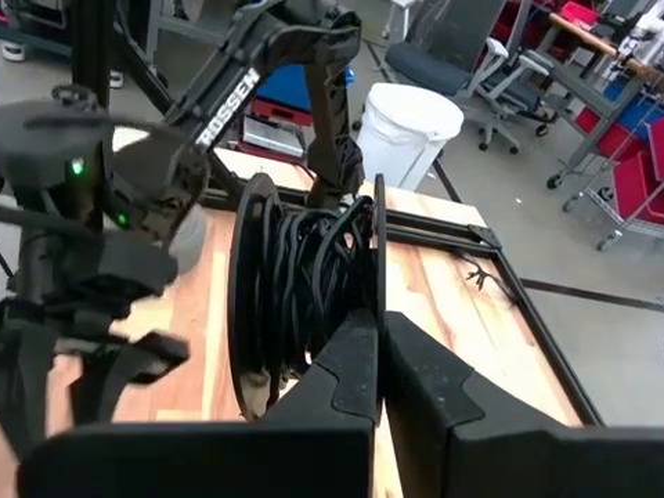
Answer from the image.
distance camera the surface at (482, 143)
(A) 3.63m
(B) 1.22m
(C) 6.26m
(D) 2.11m
-> A
distance camera the surface at (46, 357)
(A) 0.06m
(B) 0.12m
(C) 0.24m
(D) 0.51m
-> C
distance camera the surface at (634, 464)
(A) 0.06m
(B) 0.11m
(C) 0.04m
(D) 0.02m
-> C
distance camera the surface at (527, 43)
(A) 2.53m
(B) 1.71m
(C) 3.73m
-> C
distance camera the surface at (26, 281)
(A) 0.26m
(B) 0.38m
(C) 0.18m
-> A
distance camera the surface at (145, 68)
(A) 3.54m
(B) 0.57m
(C) 1.93m
(D) 1.05m
-> B
How far into the scene is the surface at (500, 209), counting from the camera?
(A) 4.49m
(B) 2.93m
-> B
